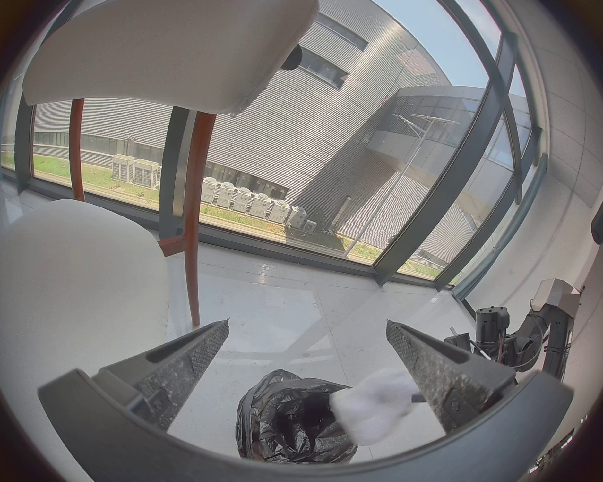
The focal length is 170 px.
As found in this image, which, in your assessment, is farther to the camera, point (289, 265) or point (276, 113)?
point (289, 265)

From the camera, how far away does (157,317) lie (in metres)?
0.134

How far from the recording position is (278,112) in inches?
23.28

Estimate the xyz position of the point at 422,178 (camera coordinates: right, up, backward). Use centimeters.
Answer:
(81.4, 42.5, -93.3)

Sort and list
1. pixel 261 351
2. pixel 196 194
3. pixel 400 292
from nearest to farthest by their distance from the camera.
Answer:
1. pixel 196 194
2. pixel 261 351
3. pixel 400 292

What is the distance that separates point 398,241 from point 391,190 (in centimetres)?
43.6

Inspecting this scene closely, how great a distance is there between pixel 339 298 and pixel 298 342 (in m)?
0.442

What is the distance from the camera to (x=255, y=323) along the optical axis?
61.9 cm

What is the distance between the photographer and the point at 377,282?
4.246ft

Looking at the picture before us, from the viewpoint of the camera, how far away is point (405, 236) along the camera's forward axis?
1.131 metres

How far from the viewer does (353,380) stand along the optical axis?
57.6cm

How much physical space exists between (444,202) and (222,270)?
1.416 metres

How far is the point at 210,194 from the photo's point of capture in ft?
2.395

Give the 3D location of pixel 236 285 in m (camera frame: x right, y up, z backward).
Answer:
(-0.299, -0.203, -0.720)

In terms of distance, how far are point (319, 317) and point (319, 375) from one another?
0.943ft

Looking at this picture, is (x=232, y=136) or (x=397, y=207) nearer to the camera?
(x=232, y=136)

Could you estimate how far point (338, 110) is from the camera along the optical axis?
2.028 ft

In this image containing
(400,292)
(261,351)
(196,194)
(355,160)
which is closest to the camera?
(196,194)

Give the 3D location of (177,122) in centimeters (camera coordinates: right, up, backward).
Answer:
(-39.1, 37.7, -38.1)

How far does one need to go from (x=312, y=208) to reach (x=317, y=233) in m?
0.177

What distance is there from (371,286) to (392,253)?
0.313 metres

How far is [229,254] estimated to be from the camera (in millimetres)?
847

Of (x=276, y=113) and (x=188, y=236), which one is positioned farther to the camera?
(x=276, y=113)
